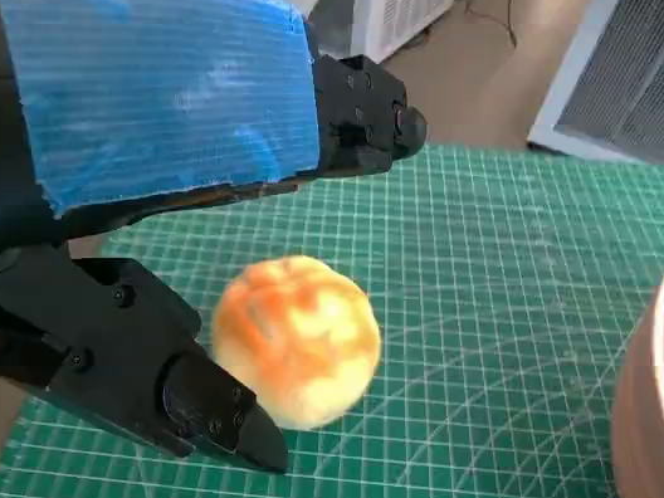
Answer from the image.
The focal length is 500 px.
**Question:** Which of the two, point (326, 355) or point (556, 399), is further from the camera? Reply in plain English.
**Answer:** Point (556, 399) is further away.

**Question:** Which of the two, the bun at (296, 340) or point (59, 138), is further from the camera? Reply in plain English.
**Answer:** The bun at (296, 340) is further away.

**Question:** Which of the two, point (311, 488) or point (626, 245), is further from the camera? Reply in plain English.
**Answer:** Point (626, 245) is further away.

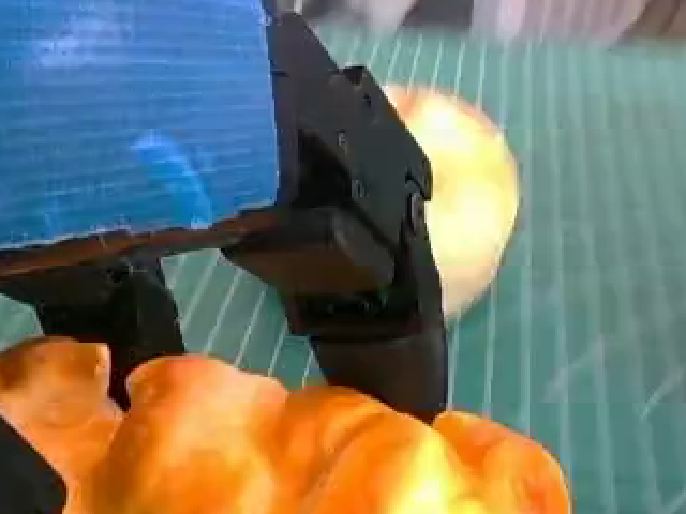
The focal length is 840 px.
**Question:** Which of the two, point (599, 58) or point (537, 202), is further from the camera? Reply in plain English.
**Answer:** Point (599, 58) is further away.

**Question:** Which of the two, point (436, 58) or point (461, 437), is further from the camera? Reply in plain English.
**Answer:** Point (436, 58) is further away.

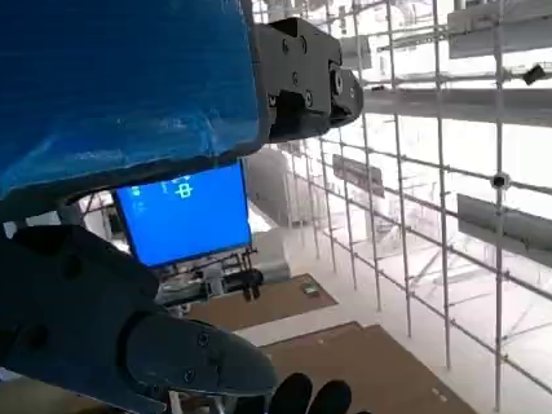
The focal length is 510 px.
**Question:** Which of the two, point (154, 101) or point (232, 378), is further from the camera? Reply in plain English.
**Answer:** Point (232, 378) is further away.

**Question:** Which of the two, point (203, 51) or point (104, 386), is further from the camera? Reply in plain English.
**Answer:** Point (104, 386) is further away.

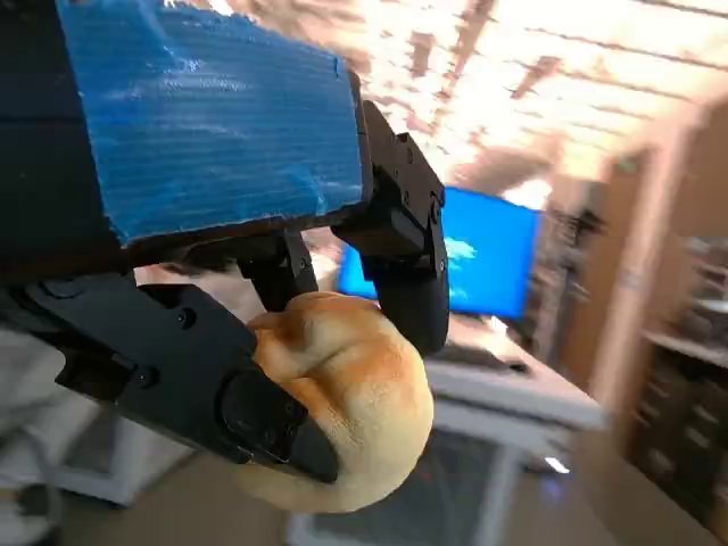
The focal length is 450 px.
**Question:** Which of the two, point (280, 337) or point (387, 297), is further from the camera? Reply in plain English.
**Answer:** Point (387, 297) is further away.

**Question:** Which of the two, point (225, 485) or point (294, 333), is further from the camera? Reply in plain English.
**Answer:** Point (225, 485) is further away.

